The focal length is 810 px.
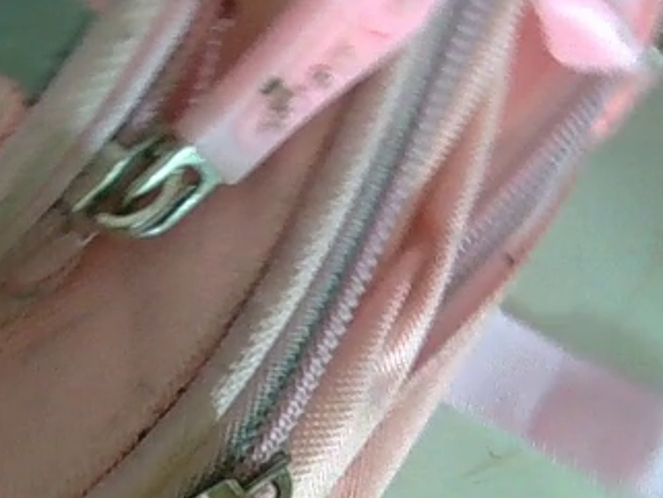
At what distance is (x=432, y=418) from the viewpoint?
190 millimetres

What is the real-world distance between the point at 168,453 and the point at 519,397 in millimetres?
122

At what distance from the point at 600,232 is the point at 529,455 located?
59mm

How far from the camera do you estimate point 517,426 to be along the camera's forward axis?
0.646ft

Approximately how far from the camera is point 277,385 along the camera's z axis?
98mm

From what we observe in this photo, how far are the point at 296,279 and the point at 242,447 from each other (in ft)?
0.071

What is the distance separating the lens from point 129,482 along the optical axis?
9.4 centimetres

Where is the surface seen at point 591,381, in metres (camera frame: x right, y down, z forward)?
(0.063, 0.033, 0.205)

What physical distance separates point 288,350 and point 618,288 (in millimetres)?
138

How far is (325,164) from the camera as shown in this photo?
0.317 ft

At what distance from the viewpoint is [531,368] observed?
7.91 inches

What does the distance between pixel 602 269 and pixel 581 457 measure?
0.154 feet

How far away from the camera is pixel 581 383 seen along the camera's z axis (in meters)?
0.205

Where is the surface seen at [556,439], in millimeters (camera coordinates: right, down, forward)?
(54, 46, 200)

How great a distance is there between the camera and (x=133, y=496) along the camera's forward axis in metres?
0.095

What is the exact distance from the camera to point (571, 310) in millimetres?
207

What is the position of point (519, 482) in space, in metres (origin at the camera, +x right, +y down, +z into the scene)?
(0.044, 0.055, 0.194)

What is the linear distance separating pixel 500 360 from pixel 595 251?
39 mm
